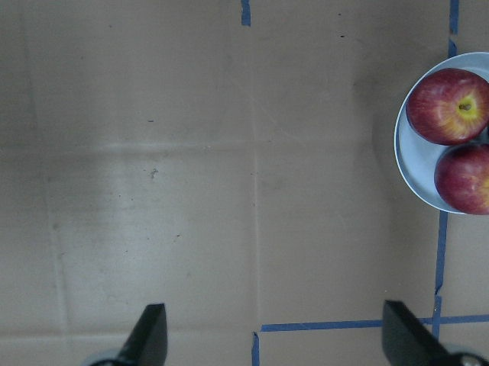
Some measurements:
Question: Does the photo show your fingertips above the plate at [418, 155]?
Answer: no

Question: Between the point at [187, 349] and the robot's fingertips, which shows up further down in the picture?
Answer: the point at [187, 349]

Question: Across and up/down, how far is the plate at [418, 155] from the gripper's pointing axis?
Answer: right 18.9 centimetres and up 6.4 centimetres

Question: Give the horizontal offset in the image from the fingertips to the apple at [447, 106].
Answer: right 18.4 centimetres

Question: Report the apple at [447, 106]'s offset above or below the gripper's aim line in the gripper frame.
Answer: up 11.4 centimetres

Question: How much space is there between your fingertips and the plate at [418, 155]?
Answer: ~33.4 centimetres

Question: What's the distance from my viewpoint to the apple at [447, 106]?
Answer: ~34.7 centimetres

